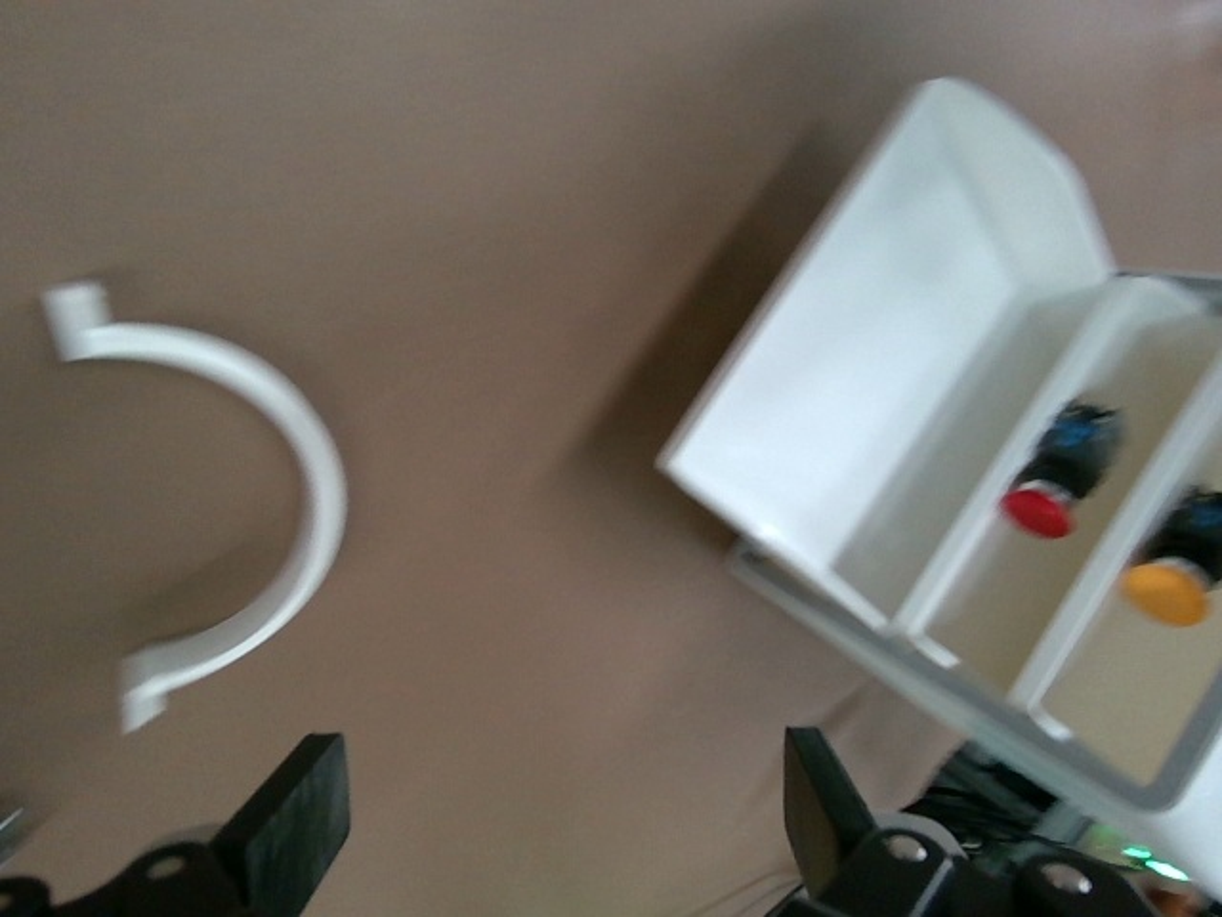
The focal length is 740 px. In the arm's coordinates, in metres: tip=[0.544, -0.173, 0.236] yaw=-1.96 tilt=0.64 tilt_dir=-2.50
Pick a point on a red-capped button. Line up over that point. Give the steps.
Red-capped button: at (1033, 507)
Where the gripper would land: (325, 441)
Gap right in the picture ≈ 0.326 m
Gap up in the picture ≈ -0.060 m
Picture right, in the arm's axes = (cos(yaw), sin(yaw)) = (cos(-1.96), sin(-1.96)) = (-0.379, -0.925)
Picture up, in the arm's axes = (-sin(yaw), cos(yaw)) = (0.925, -0.379)
Move = gap right * picture right + gap up * picture up = 0.326 * (-0.379, -0.925) + (-0.060) * (0.925, -0.379) = (-0.179, -0.279) m
Target = tip + move = (0.544, -0.173) + (-0.179, -0.279) = (0.365, -0.452) m
Length of the move = sqrt((-0.179)^2 + (-0.279)^2) = 0.331 m
Lined up to begin with (within 0.02 m)? 0.331 >= 0.02, so no
